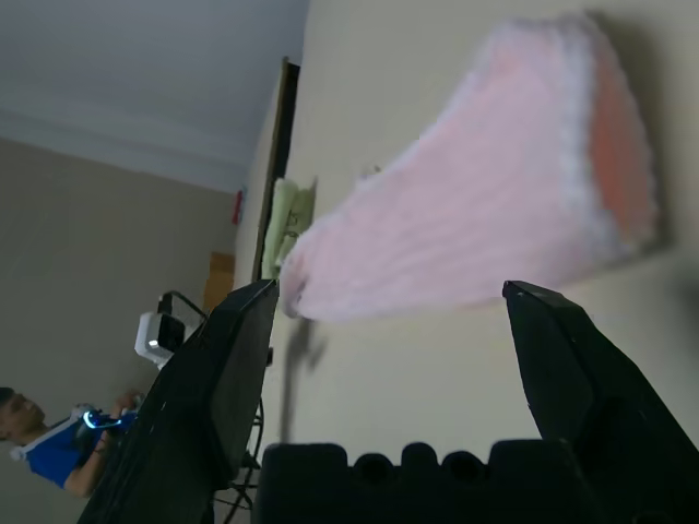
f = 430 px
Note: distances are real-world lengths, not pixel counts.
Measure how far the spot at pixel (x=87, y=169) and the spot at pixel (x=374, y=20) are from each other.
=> Approximately 218.1 cm.
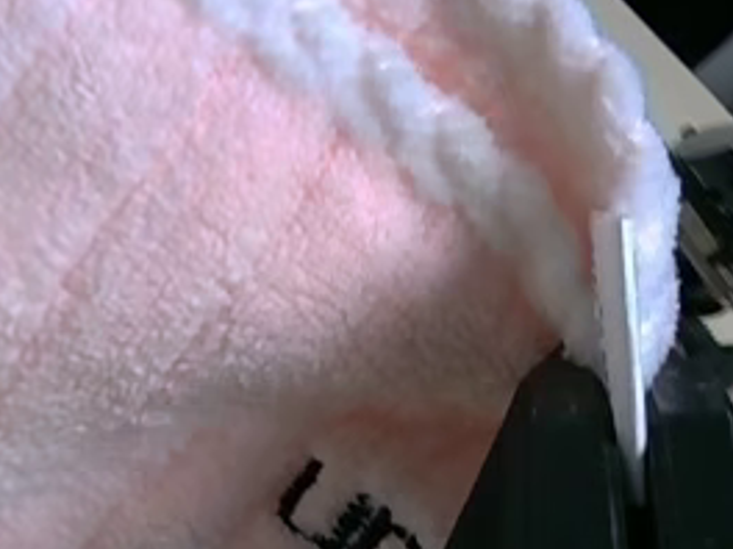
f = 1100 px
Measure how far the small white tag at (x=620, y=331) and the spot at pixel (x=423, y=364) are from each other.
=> Approximately 3.1 cm.
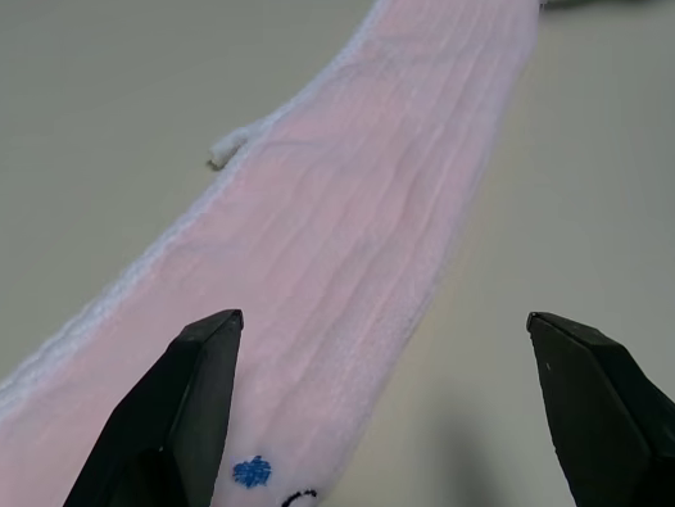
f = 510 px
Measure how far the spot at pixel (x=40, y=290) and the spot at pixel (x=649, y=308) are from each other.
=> Approximately 25.1 cm.
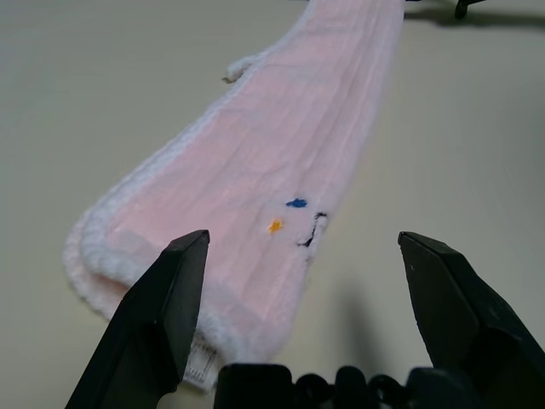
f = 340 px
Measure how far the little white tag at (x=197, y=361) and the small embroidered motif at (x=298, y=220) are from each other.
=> Approximately 8.7 cm.
